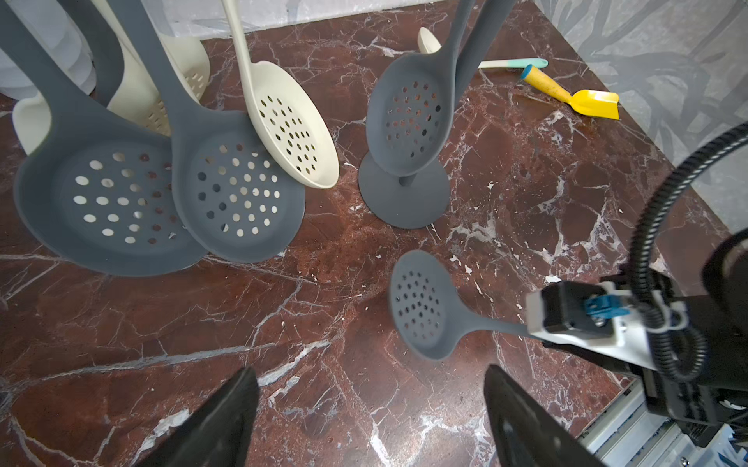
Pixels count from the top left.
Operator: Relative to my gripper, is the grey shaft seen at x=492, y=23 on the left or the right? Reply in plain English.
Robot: Hmm, right.
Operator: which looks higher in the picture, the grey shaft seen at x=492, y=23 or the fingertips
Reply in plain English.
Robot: In the picture, the grey shaft seen at x=492, y=23 appears higher than the fingertips.
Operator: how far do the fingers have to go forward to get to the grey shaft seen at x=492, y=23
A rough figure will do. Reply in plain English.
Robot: It's 17 centimetres.
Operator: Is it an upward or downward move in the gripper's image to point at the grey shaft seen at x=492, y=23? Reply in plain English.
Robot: The gripper should go up.
